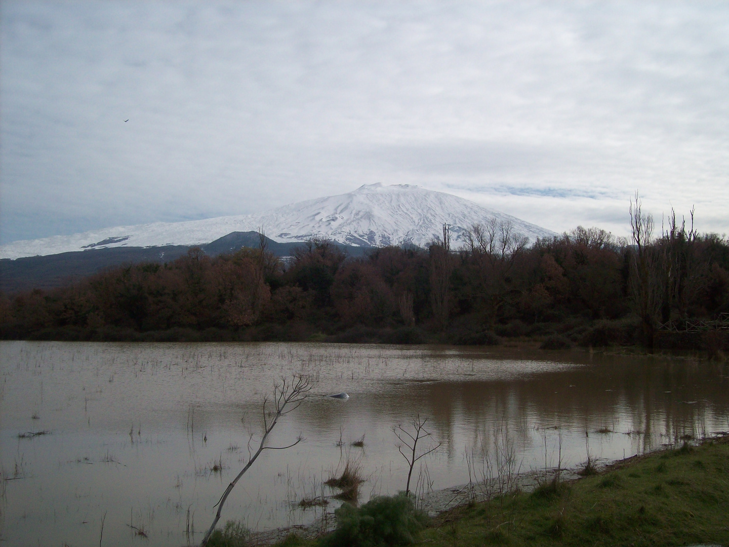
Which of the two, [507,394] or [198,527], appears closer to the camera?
[198,527]

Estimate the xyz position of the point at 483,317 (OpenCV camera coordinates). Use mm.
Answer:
(9504, 3546, 42531)

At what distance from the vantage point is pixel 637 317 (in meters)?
32.5

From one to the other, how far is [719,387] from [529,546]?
14.9 metres

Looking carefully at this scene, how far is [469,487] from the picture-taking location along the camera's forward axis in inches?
267

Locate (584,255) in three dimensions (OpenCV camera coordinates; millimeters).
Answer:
(18632, -1565, 45000)

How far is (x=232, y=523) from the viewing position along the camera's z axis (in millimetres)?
4961

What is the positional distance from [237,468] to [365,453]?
2011mm

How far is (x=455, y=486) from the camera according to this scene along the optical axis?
696cm

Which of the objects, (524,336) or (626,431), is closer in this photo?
(626,431)

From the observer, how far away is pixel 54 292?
151 feet

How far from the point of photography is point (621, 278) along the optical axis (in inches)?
1565

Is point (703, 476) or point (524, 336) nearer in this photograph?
point (703, 476)

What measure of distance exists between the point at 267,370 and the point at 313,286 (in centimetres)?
3168

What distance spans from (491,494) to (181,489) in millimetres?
3905

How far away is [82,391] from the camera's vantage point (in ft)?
47.5

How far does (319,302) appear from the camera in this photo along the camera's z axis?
51344 millimetres

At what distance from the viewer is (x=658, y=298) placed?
30266 mm

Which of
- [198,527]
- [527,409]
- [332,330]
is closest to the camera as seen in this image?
[198,527]

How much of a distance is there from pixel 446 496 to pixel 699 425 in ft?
22.6

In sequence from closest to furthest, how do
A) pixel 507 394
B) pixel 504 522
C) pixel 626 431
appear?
pixel 504 522 → pixel 626 431 → pixel 507 394

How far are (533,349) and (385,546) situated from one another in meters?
30.7

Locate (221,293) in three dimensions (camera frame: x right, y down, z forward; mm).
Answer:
(-12600, 1768, 46969)
